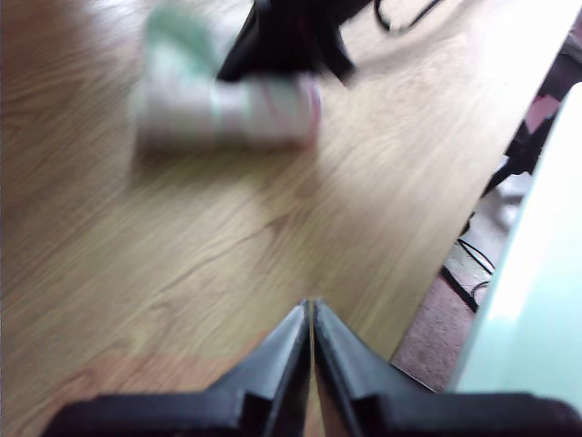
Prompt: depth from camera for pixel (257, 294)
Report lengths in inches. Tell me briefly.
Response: About 8.9 inches from the camera.

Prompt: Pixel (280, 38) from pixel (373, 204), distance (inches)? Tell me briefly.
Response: It comes to 4.9 inches.

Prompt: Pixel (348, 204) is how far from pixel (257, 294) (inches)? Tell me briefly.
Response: Roughly 3.5 inches.

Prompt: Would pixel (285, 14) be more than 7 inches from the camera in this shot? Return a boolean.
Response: True

